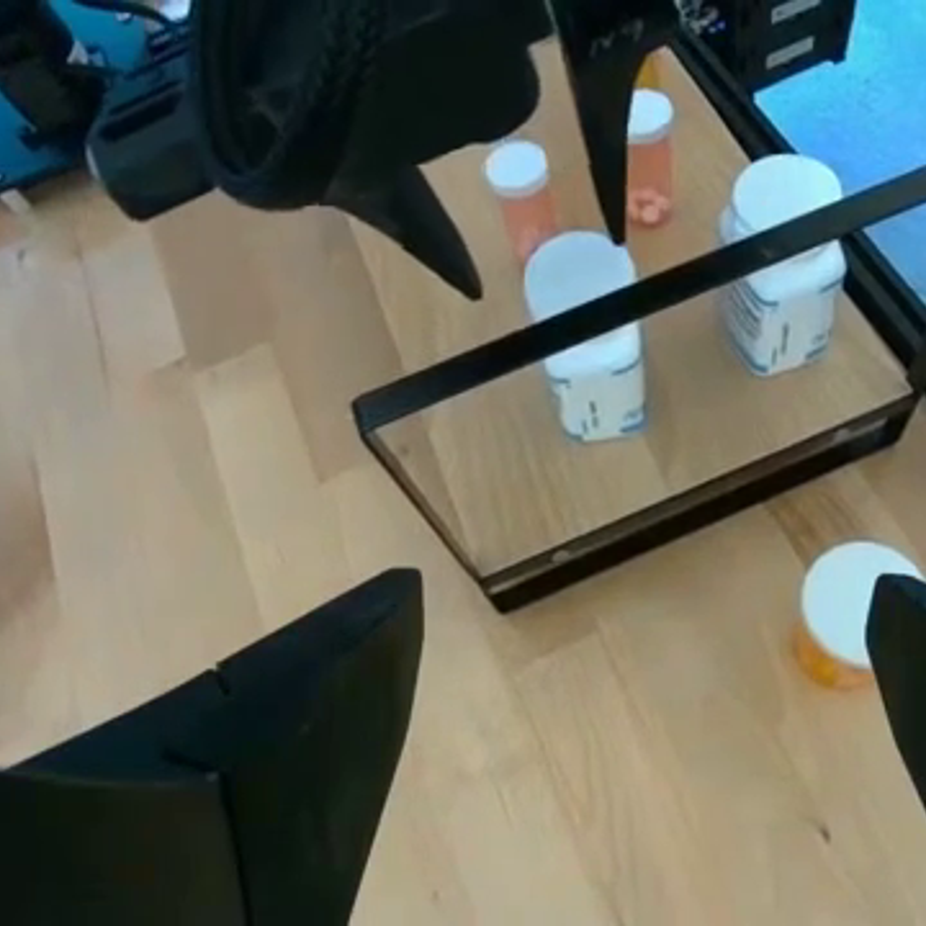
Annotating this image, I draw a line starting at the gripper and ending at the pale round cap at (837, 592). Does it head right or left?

right

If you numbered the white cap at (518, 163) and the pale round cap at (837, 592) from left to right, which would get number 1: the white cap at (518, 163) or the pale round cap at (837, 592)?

the white cap

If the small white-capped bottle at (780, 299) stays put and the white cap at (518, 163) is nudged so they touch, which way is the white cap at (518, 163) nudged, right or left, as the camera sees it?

right

